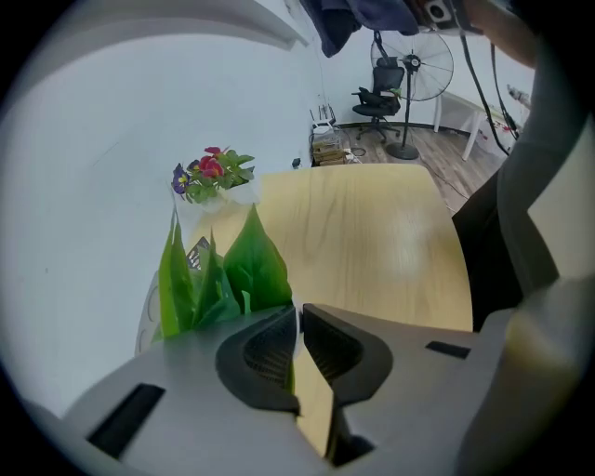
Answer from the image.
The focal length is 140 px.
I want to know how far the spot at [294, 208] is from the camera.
roughly 0.292 m
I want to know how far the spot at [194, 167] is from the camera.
roughly 0.261 m
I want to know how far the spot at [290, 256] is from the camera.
roughly 0.240 m
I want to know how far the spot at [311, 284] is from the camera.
roughly 0.206 m
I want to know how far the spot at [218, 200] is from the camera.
roughly 0.328 m
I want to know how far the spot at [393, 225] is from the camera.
roughly 0.212 m
